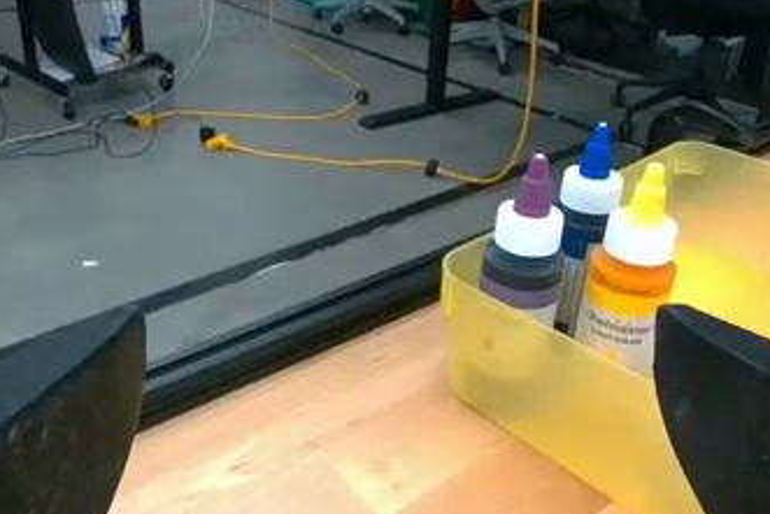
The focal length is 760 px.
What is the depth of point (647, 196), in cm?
30.3
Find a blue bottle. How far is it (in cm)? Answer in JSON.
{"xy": [589, 201], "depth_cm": 34.2}
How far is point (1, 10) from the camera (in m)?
3.80
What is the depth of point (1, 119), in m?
2.95
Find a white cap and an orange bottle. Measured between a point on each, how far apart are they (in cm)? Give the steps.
White cap: pixel (526, 236), depth ~ 30.9 cm
Orange bottle: pixel (631, 270), depth ~ 30.2 cm
Gap in the image plane ~ 4.3 cm
Depth gap = 30.9 - 30.2 = 0.7 cm
Total distance = sqrt(gap in the image plane**2 + depth gap**2) = sqrt(4.3**2 + 0.7**2) = 4.4 cm
